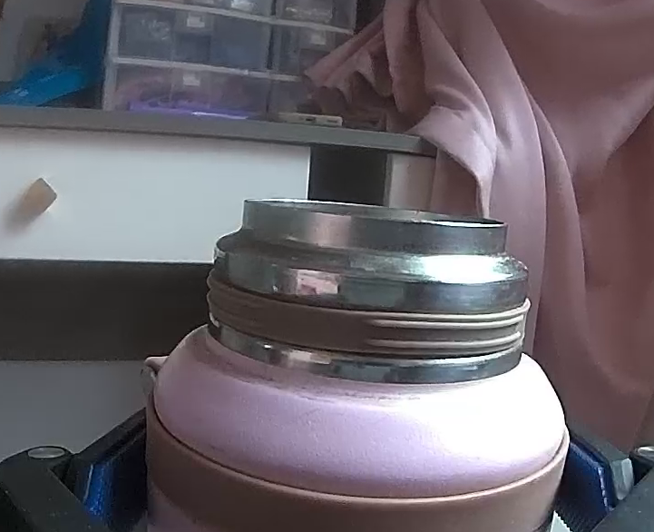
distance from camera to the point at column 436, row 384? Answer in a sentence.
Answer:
The camera is separated from the point at column 436, row 384 by 93 mm.
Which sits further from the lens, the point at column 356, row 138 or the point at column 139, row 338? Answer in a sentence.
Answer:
Comparing the point at column 139, row 338 with the point at column 356, row 138, the object at greater depth is the point at column 139, row 338.
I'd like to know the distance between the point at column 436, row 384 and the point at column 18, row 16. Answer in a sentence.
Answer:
Measured in 3D, the distance from the point at column 436, row 384 to the point at column 18, row 16 is 1234 mm.
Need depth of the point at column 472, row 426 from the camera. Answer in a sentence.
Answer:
From the viewpoint of this photo, the point at column 472, row 426 is 91 mm away.
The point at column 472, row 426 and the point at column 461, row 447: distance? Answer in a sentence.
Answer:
The vector from the point at column 472, row 426 to the point at column 461, row 447 has a length of 4 mm.
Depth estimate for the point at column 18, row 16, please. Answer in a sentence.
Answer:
The depth of the point at column 18, row 16 is 1083 mm.
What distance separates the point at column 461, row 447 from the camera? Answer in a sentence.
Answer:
The photo places the point at column 461, row 447 at a depth of 89 mm.
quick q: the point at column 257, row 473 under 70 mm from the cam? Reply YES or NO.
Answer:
NO.
